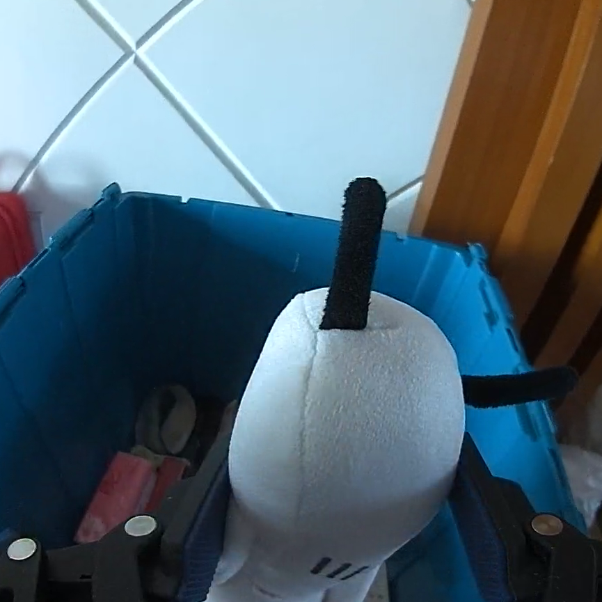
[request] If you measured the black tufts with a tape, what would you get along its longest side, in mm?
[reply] roughly 35 mm
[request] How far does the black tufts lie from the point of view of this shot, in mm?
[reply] roughly 91 mm
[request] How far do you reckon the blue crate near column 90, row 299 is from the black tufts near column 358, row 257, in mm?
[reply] roughly 354 mm
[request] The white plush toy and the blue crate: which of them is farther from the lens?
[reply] the blue crate
